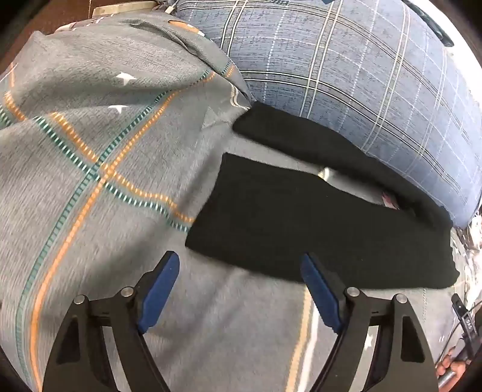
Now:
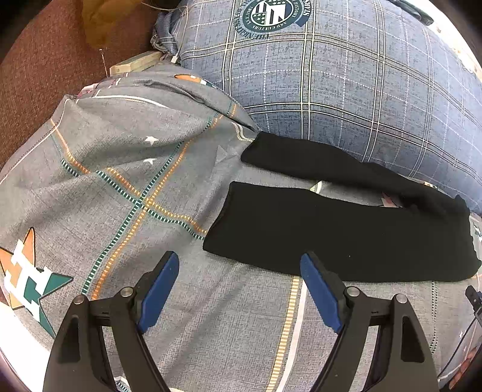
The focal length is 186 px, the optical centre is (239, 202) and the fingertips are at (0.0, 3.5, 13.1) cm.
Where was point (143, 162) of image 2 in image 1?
[107, 109]
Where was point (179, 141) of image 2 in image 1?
[163, 89]
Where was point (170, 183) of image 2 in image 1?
[142, 145]
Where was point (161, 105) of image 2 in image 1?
[147, 43]
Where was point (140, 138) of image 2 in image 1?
[110, 72]
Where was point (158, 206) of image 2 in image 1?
[121, 178]
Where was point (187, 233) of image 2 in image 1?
[165, 221]
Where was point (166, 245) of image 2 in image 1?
[131, 242]
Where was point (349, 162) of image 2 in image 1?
[355, 151]
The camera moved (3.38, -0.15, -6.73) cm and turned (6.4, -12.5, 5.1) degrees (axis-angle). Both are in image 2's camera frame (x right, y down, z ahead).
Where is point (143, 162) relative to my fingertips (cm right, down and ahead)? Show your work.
Same point in image 1: (107, 109)
Lens distortion: too large to triangulate
Depth by eye ~ 18.6 cm
Right of the camera ~ -10.9 cm
Down from the camera ~ -4.4 cm
From the fingertips = (right, down, depth) - fingertips = (-10.9, -4.4, 18.6) - (0.0, 3.5, 13.1) = (-10.9, -7.9, 5.5) cm
Between the fingers? no
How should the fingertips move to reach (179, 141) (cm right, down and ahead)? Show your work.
Same point in image 1: (163, 89)
Lens distortion: too large to triangulate
Depth by eye ~ 22.1 cm
Right of the camera ~ -7.8 cm
Down from the camera ~ -7.8 cm
From the fingertips = (right, down, depth) - fingertips = (-7.8, -7.8, 22.1) - (0.0, 3.5, 13.1) = (-7.8, -11.3, 9.0) cm
Between the fingers? no
